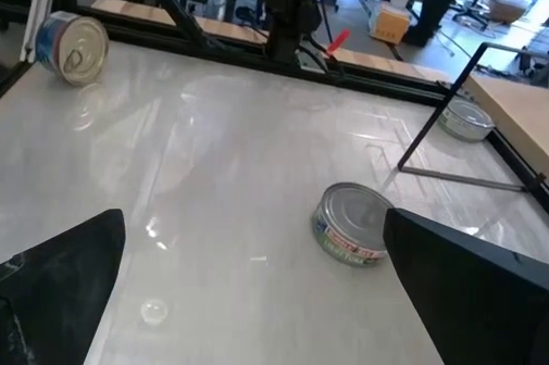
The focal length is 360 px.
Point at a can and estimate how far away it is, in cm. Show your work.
Position in the image: (71, 37)
Endpoints: (61, 77), (81, 17)
Apparent span = sqrt((81 - 61)^2 + (77 - 17)^2) = 63 px
True span ≈ 7.9 cm
Depth = focal length * true span / apparent span = 360 * 7.9 / 63 = 45.1 cm
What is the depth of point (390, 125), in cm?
56.9
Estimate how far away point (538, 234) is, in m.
0.448
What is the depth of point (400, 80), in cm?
66.7
